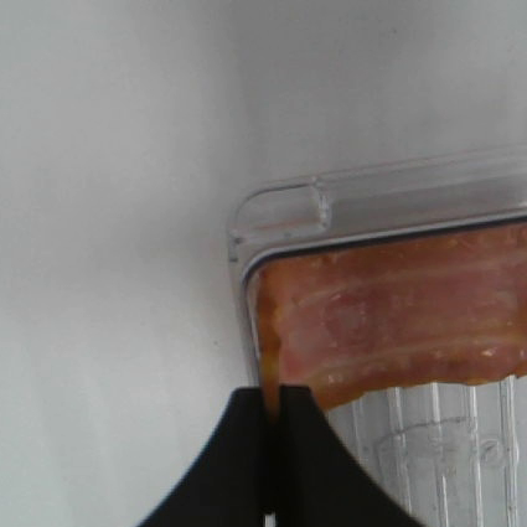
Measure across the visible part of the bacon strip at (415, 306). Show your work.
True span ≈ 4.2 cm
Endpoints: (405, 241), (427, 381)
Span in pixels = √((427 - 405)² + (381 - 241)²) = 142 px
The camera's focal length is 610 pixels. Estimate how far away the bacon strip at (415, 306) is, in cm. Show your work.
Distance = focal length · true span / span in pixels = 610 · 4.2 / 142 = 18.0 cm
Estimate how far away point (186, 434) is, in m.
0.18
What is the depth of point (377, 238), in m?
0.17
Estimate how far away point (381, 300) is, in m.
0.17
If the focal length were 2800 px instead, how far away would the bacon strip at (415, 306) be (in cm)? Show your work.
Distance = focal length · true span / span in pixels = 2800 · 4.2 / 142 = 82.8 cm
